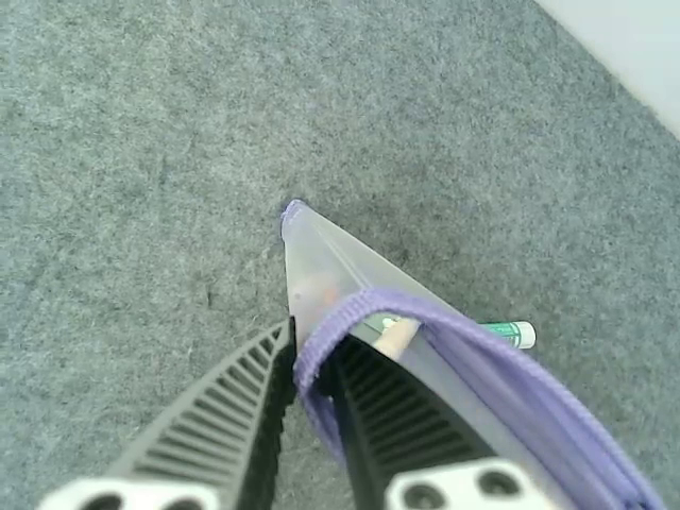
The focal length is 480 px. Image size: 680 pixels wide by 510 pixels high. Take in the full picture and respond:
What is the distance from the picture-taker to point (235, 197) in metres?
0.256

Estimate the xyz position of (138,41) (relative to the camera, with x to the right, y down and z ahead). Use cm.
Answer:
(-9.4, -10.2, 23.5)

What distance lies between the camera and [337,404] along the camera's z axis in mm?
116

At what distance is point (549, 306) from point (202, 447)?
28.2 cm

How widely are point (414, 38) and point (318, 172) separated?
9.2 centimetres

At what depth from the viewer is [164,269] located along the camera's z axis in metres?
0.251

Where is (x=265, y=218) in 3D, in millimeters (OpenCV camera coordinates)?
(-36, -18, 261)

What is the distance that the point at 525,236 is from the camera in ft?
0.997

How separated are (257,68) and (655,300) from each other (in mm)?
305

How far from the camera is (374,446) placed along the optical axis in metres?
0.092

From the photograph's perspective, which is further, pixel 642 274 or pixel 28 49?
pixel 642 274

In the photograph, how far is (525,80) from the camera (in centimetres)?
28.8

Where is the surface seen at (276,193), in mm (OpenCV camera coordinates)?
(-30, -31, 261)

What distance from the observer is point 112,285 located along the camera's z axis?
245 millimetres

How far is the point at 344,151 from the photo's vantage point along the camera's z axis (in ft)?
0.878

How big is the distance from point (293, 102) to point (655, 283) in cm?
27.5

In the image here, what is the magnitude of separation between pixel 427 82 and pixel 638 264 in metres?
0.193

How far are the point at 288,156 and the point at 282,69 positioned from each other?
1.76 inches

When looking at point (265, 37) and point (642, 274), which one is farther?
point (642, 274)

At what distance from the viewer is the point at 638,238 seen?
1.070 feet
